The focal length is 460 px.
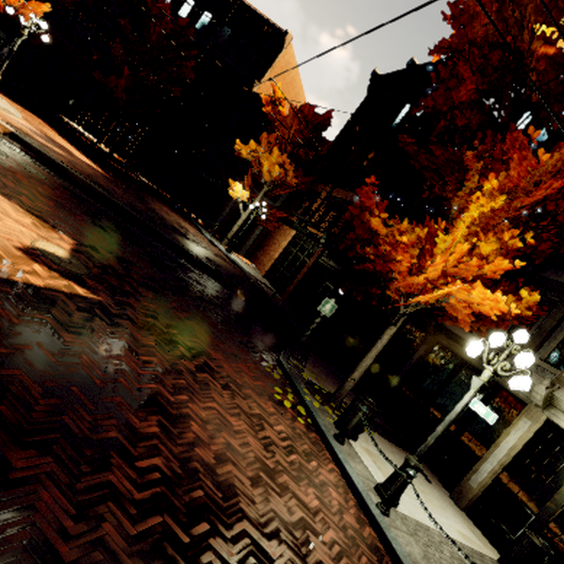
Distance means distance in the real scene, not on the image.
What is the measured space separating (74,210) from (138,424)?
8.69m

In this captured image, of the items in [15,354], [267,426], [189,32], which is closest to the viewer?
[15,354]

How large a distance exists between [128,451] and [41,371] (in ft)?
4.05

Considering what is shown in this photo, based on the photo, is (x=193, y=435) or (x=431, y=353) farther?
(x=431, y=353)

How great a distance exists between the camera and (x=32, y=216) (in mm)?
9504

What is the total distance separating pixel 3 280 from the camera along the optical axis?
6.20 metres

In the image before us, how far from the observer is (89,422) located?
453 cm

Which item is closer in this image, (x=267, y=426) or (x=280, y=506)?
(x=280, y=506)

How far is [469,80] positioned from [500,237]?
3.55 meters

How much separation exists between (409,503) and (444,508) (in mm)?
1914

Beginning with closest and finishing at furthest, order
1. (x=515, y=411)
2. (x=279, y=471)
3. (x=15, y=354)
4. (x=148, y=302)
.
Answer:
(x=15, y=354)
(x=279, y=471)
(x=148, y=302)
(x=515, y=411)

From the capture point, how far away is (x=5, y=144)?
45.7 feet

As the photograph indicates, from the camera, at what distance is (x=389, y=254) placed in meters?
9.10

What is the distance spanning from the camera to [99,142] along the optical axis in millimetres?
34557

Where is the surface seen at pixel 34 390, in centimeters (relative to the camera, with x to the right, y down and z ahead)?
(-232, 105, 446)

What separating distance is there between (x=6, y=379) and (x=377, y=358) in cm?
1372

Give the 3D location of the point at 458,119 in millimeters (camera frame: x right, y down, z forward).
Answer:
(3799, -3380, 10131)

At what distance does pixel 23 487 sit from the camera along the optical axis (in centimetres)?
332

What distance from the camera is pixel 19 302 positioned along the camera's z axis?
5923 mm

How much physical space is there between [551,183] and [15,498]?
938 cm

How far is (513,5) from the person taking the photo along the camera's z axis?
8.95 m

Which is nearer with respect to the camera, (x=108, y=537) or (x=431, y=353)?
(x=108, y=537)

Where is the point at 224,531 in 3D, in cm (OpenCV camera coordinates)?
(-55, 241, 425)
